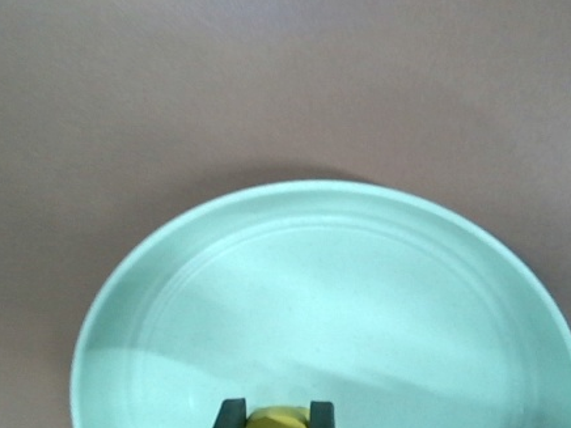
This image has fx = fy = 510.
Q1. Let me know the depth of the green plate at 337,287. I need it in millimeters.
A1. 199 millimeters.

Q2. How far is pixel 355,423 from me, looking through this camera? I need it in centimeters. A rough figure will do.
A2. 21 centimeters.

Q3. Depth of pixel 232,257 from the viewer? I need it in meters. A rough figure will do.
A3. 0.20 meters.

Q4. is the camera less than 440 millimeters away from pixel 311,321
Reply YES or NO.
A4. YES.

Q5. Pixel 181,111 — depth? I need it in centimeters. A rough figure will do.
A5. 20 centimeters.

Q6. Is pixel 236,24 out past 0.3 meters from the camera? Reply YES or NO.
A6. NO.

